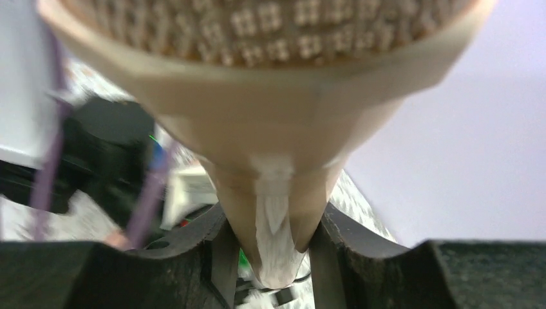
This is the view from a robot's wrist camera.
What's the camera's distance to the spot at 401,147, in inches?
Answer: 26.3
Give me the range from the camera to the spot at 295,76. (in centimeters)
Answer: 4.1
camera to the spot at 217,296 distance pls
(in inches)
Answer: 3.3
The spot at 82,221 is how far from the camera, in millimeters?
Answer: 384
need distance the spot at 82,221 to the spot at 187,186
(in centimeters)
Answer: 27.0
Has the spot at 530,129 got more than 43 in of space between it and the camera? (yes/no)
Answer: No
